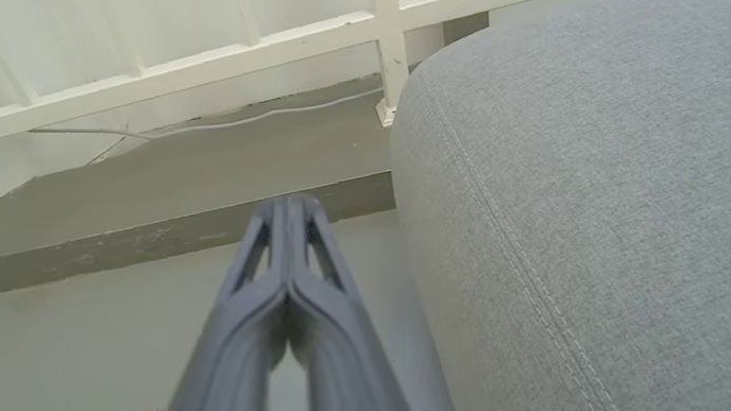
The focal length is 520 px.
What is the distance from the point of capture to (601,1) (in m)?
0.430

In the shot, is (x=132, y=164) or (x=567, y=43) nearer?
(x=567, y=43)

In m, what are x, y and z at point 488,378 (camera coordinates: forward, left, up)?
(0.286, -0.061, -0.088)

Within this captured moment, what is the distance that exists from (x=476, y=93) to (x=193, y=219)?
0.508 metres

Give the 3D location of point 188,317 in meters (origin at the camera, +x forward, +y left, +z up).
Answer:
(0.694, 0.242, -0.155)

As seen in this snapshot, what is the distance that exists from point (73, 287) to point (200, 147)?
32.2 centimetres

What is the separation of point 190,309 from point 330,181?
271 millimetres

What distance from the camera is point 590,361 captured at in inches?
9.26

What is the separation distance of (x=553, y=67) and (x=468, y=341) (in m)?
0.195

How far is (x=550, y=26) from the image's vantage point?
1.382 ft

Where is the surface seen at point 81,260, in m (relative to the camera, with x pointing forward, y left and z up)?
(0.772, 0.452, -0.092)

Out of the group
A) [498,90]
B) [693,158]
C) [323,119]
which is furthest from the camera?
[323,119]

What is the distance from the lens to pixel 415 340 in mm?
619

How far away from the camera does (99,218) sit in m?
0.787

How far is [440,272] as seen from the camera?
355 millimetres

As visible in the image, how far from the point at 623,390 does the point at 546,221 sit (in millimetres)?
90

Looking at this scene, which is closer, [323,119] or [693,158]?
[693,158]

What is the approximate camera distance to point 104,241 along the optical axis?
0.759m

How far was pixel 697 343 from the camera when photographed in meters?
0.215

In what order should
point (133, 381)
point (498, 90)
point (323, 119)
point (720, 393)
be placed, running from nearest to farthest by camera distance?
point (720, 393)
point (498, 90)
point (133, 381)
point (323, 119)

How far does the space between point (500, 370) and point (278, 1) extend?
83.8 cm

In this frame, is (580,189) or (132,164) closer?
(580,189)

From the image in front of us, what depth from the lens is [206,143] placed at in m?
0.917
